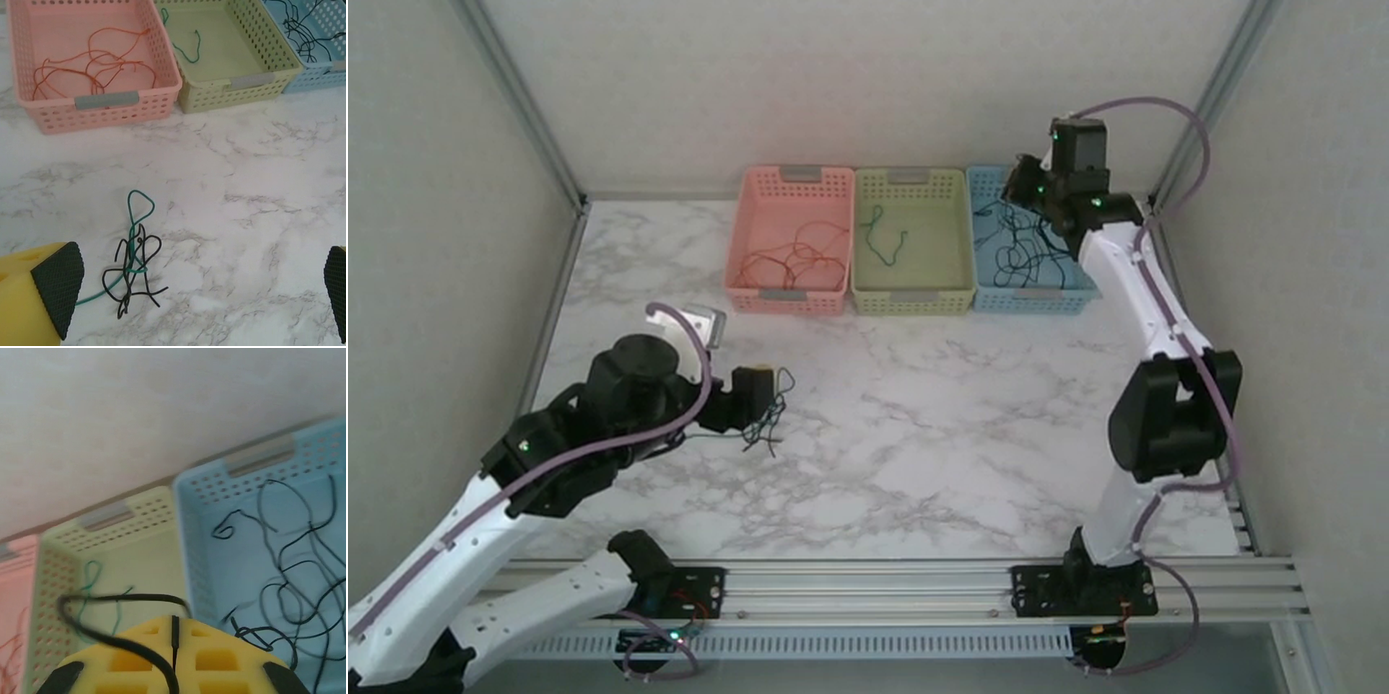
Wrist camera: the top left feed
Query: Figure out the distance from the fingertips to the pink basket located at (101, 108). Round it.
Result: 34 cm
